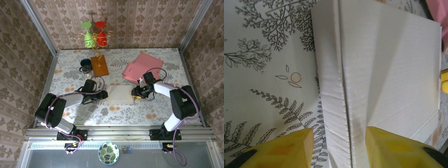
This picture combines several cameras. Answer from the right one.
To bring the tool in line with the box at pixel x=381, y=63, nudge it right.
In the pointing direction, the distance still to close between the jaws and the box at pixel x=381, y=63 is 35 millimetres.
